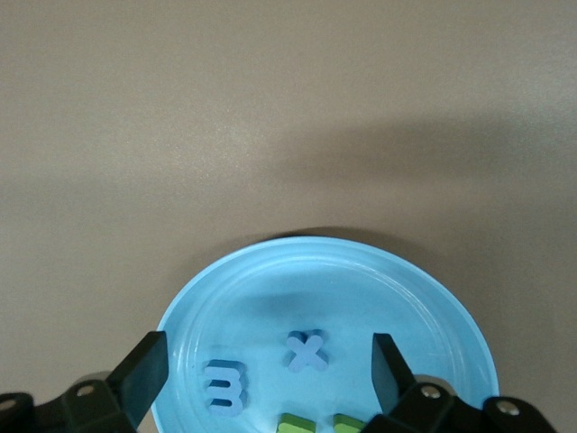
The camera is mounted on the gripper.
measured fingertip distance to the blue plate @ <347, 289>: 6.4 cm.
